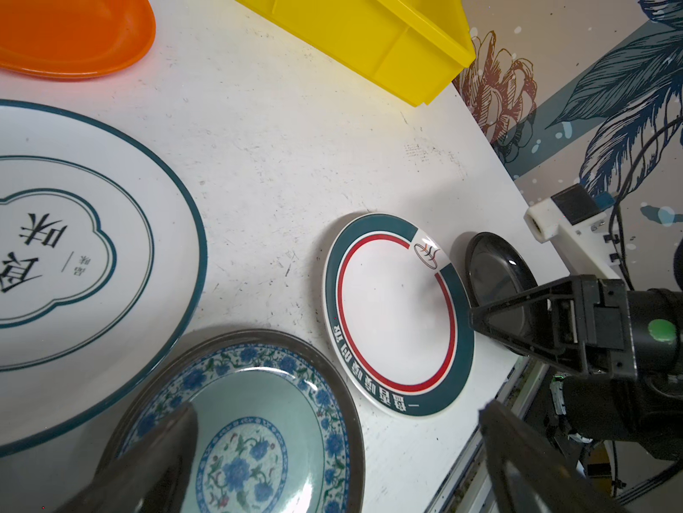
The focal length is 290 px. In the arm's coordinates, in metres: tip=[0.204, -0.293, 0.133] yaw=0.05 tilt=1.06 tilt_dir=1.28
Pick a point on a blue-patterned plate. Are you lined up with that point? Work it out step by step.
Blue-patterned plate: pixel (278, 453)
Spot straight below the gripper: (245, 416)
Offset right in the picture ~ 0.024 m
Offset up in the picture ~ -0.020 m
Picture right, in the arm's axes = (cos(yaw), sin(yaw)) = (cos(0.05), sin(0.05)) = (0.999, 0.050)
Picture up, in the arm's axes = (-sin(yaw), cos(yaw)) = (-0.050, 0.999)
Move = offset right * picture right + offset up * picture up = 0.024 * (0.999, 0.050) + (-0.020) * (-0.050, 0.999) = (0.025, -0.019) m
New position = tip + move = (0.204, -0.293) + (0.025, -0.019) = (0.229, -0.312) m
Length of the move = sqrt(0.025**2 + (-0.019)**2) = 0.031 m
Lined up (within 0.02 m)? 0.031 >= 0.02, so no
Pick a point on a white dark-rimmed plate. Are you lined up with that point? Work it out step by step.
White dark-rimmed plate: pixel (68, 241)
Spot straight below the gripper: (245, 416)
Offset right in the picture ~ -0.119 m
Offset up in the picture ~ 0.086 m
Picture right, in the arm's axes = (cos(yaw), sin(yaw)) = (cos(0.05), sin(0.05)) = (0.999, 0.050)
Picture up, in the arm's axes = (-sin(yaw), cos(yaw)) = (-0.050, 0.999)
Move = offset right * picture right + offset up * picture up = -0.119 * (0.999, 0.050) + 0.086 * (-0.050, 0.999) = (-0.123, 0.080) m
New position = tip + move = (0.204, -0.293) + (-0.123, 0.080) = (0.081, -0.213) m
Length of the move = sqrt((-0.123)**2 + 0.080**2) = 0.147 m
Lined up (within 0.02 m)? 0.147 >= 0.02, so no
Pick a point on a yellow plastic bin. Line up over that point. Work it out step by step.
Yellow plastic bin: pixel (404, 41)
Spot straight below the gripper: (245, 416)
Offset right in the picture ~ 0.122 m
Offset up in the picture ~ 0.389 m
Picture right, in the arm's axes = (cos(yaw), sin(yaw)) = (cos(0.05), sin(0.05)) = (0.999, 0.050)
Picture up, in the arm's axes = (-sin(yaw), cos(yaw)) = (-0.050, 0.999)
Move = offset right * picture right + offset up * picture up = 0.122 * (0.999, 0.050) + 0.389 * (-0.050, 0.999) = (0.102, 0.395) m
New position = tip + move = (0.204, -0.293) + (0.102, 0.395) = (0.306, 0.102) m
Length of the move = sqrt(0.102**2 + 0.395**2) = 0.408 m
Lined up before the move (within 0.02 m)? 0.408 >= 0.02, so no
